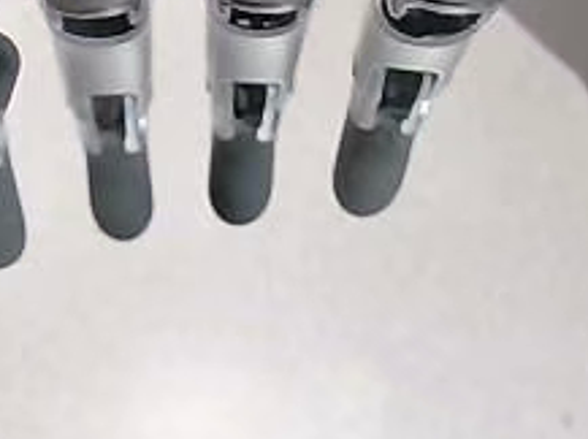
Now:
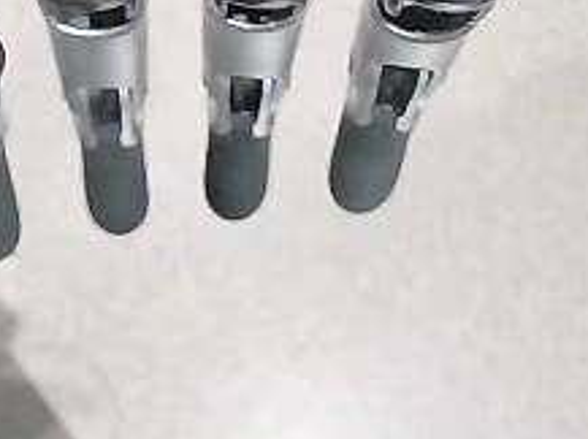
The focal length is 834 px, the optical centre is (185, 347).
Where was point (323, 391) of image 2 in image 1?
[136, 375]
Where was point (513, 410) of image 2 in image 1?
[304, 334]
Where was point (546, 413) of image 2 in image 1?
[332, 327]
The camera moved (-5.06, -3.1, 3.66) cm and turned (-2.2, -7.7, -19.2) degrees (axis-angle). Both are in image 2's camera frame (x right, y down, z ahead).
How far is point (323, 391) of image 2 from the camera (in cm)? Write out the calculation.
Match in image 1: (136, 375)
Lens distortion: small
With the camera's turn undone = (136, 375) rotated by (2.2, 7.7, 19.2) degrees = (245, 344)
Shift in x = 245 - 323 = -78 px
Pixels from centre = 245 - 185 = 60 px
Depth = (focal length * move right - pixels from centre * move ahead) / shift = (834 * (-5.06) - 60 * 3.66) / (-78) = (-4220.04 - 219.6) / (-78) = -4439.64 / (-78) = 56.9 cm
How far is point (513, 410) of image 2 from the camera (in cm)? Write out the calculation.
Match in image 1: (304, 334)
Lens distortion: small
With the camera's turn undone = (304, 334) rotated by (2.2, 7.7, 19.2) degrees = (422, 362)
Shift in x = 422 - 513 = -91 px
Pixels from centre = 422 - 185 = 237 px
Depth = (focal length * move right - pixels from centre * move ahead) / shift = (834 * (-5.06) - 237 * 3.66) / (-91) = (-4220.04 - 867.42) / (-91) = -5087.46 / (-91) = 55.9 cm
